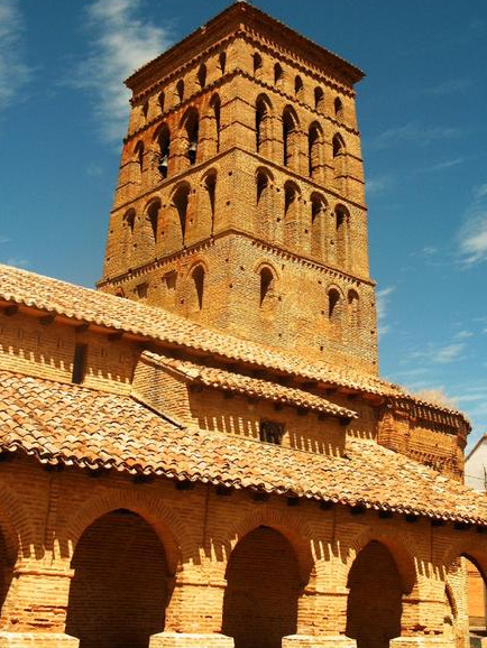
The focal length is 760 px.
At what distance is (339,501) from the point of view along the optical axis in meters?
13.6

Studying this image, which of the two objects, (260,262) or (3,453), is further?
(260,262)

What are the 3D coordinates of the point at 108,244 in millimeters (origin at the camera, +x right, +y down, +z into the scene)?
(-5015, -2935, 28322)

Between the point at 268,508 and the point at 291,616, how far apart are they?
4.27 m

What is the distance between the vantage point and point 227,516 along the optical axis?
42.5 ft

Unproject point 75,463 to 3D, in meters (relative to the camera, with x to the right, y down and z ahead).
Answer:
(-2.38, 1.98, 10.81)

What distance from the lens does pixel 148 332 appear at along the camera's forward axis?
54.2 ft

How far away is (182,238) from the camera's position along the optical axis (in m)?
26.0

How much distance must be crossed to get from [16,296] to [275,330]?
1007 centimetres

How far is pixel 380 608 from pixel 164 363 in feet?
26.1

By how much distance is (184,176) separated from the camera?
26.4 meters

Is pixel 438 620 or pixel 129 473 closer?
pixel 129 473

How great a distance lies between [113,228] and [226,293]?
7768mm

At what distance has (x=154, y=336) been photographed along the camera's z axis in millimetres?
16486

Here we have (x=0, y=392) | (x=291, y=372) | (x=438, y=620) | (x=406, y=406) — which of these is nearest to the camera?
(x=0, y=392)

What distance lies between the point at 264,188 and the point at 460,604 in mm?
14093

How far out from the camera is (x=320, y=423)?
1731 centimetres

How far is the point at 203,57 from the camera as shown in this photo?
28154mm

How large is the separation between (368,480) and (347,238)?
13275 millimetres

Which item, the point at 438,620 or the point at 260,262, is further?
the point at 260,262

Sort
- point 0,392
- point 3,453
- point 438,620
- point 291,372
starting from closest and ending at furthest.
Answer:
point 3,453 → point 0,392 → point 438,620 → point 291,372

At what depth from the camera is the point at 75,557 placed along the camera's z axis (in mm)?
13863

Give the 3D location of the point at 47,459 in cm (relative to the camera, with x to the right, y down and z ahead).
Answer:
(-272, 188, 1059)
